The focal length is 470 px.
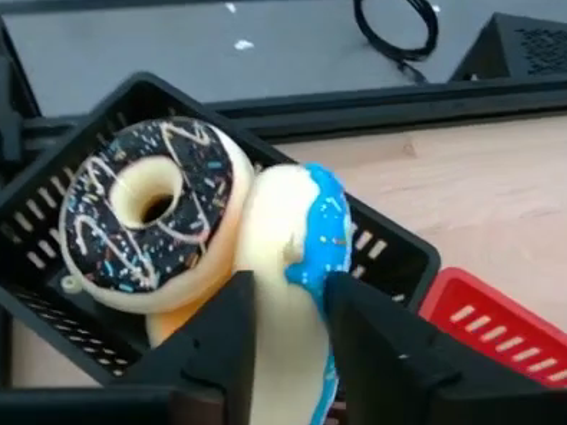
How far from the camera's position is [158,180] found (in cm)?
18.5

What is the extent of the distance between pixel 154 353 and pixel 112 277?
0.108 m

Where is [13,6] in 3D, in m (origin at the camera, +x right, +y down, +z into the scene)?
(-0.866, -0.662, 1.409)

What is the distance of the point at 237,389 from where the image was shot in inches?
2.69

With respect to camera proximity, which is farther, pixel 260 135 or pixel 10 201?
pixel 260 135

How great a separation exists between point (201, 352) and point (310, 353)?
0.055 m

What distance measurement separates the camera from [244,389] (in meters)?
0.077

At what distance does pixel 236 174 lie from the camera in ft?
0.570

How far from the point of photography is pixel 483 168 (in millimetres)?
283

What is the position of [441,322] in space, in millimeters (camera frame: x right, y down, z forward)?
(65, 46, 199)

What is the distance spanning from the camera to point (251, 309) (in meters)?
0.087

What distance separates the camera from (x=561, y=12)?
1.807m

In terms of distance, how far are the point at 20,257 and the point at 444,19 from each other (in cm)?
178.7

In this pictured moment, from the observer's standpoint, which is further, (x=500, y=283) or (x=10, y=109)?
(x=500, y=283)

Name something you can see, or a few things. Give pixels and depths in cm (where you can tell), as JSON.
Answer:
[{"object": "black basket", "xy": [29, 280]}, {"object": "dark sprinkled donut", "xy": [147, 216], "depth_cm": 18.7}, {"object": "blue-iced donut", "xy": [302, 287], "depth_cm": 11.3}]

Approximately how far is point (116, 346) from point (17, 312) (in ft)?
0.177

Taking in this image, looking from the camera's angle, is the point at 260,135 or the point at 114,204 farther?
the point at 260,135

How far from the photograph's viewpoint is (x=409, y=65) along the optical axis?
60.94 inches
